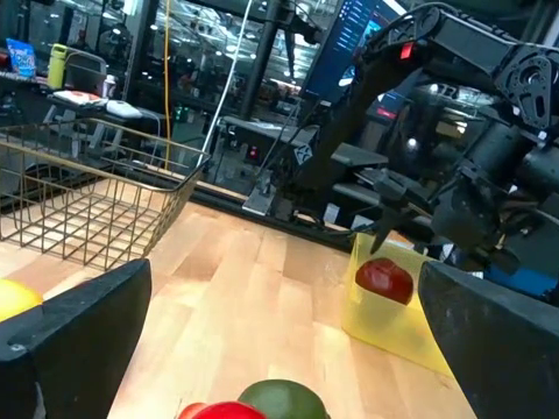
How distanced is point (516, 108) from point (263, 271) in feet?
1.200

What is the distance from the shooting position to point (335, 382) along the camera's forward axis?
14.66 inches

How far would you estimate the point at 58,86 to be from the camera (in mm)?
2125

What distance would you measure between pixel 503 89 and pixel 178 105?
3.450 metres

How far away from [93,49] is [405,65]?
3504 mm

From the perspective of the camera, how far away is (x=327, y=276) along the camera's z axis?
623mm

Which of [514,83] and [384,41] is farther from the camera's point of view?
[384,41]

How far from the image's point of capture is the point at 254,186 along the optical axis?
926 millimetres

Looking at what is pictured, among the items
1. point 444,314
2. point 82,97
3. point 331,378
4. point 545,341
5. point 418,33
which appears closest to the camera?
point 545,341

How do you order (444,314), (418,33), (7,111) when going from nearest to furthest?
1. (444,314)
2. (418,33)
3. (7,111)

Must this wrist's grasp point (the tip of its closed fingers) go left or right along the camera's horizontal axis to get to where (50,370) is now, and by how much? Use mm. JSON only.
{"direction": "left", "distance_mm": 41}

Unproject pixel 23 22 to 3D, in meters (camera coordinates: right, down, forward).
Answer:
(-2.257, -1.649, 3.141)

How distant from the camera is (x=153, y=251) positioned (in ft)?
1.668

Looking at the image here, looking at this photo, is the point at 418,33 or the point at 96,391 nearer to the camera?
the point at 96,391

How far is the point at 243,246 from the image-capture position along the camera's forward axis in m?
0.630

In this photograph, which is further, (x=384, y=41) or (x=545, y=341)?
(x=384, y=41)

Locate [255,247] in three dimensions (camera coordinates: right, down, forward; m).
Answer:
(-0.043, 0.065, 0.641)

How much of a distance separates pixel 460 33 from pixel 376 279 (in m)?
0.322

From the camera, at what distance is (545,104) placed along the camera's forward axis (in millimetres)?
367

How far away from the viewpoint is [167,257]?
0.506 m

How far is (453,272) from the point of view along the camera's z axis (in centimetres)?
10.0

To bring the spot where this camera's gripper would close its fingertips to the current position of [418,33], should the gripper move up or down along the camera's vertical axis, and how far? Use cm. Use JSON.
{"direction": "up", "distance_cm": 25.8}

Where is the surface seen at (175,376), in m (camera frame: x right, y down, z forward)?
(-0.088, 0.141, 0.308)

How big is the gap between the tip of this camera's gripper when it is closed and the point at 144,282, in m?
0.040

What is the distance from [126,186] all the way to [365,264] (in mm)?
464

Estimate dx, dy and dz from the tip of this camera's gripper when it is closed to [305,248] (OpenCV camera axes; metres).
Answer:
(0.045, 0.053, 0.600)
